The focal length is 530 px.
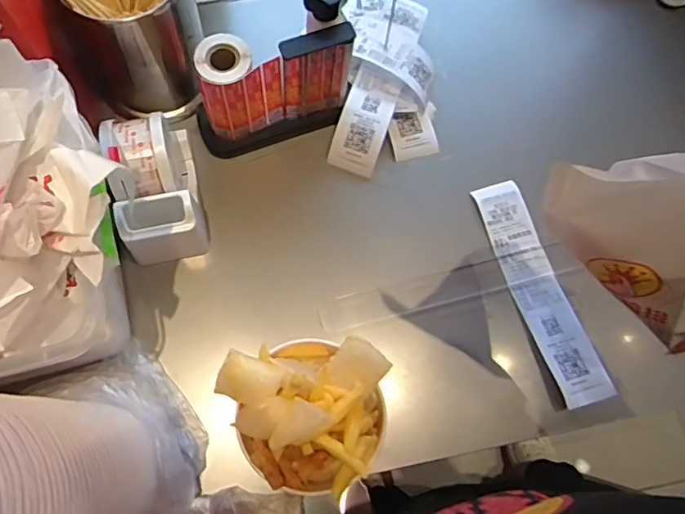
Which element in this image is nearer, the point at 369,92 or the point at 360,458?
the point at 360,458

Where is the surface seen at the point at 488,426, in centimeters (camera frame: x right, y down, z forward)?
(15.9, 18.5, 59.4)

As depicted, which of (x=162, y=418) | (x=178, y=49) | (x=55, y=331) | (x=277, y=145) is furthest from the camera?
(x=277, y=145)

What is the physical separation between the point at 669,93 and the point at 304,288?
61.6 cm

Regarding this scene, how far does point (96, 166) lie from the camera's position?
363 millimetres

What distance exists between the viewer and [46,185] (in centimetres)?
36.7

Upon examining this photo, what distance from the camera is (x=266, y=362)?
0.453 m

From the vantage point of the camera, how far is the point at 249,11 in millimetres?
730

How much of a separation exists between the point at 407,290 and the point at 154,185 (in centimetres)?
31.0

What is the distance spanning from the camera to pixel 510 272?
0.619m

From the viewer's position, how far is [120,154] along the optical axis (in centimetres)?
50.4

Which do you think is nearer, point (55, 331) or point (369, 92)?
point (55, 331)

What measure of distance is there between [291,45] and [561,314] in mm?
404

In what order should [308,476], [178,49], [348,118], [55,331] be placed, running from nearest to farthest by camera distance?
[55,331] < [308,476] < [178,49] < [348,118]

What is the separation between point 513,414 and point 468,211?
0.230 meters

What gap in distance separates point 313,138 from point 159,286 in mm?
265

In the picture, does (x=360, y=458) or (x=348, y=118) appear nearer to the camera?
(x=360, y=458)

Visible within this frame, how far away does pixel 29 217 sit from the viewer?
1.187 ft

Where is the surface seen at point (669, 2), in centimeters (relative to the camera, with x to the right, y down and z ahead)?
(43.6, -34.0, 74.8)

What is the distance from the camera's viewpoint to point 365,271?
2.188ft

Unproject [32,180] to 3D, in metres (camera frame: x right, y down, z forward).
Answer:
(-0.228, -0.057, 0.373)

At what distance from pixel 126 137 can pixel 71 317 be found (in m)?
0.193

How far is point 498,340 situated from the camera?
59.7cm
